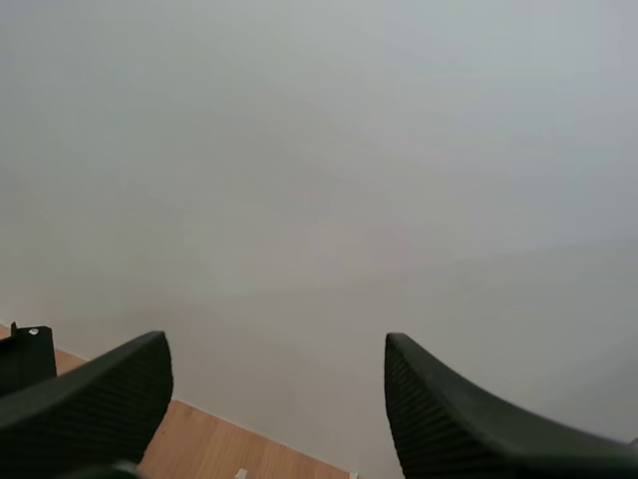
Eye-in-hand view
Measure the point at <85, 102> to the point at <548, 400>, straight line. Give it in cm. Looks like 61.0 centimeters.
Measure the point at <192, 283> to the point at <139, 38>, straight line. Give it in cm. Looks like 27.0 centimeters.
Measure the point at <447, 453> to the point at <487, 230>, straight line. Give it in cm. Looks like 32.8 centimeters.
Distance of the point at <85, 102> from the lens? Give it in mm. 385 millimeters.
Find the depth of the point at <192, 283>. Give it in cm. It's 47.7 centimeters away.
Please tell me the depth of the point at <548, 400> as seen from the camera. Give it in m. I'd estimate 0.456 meters.
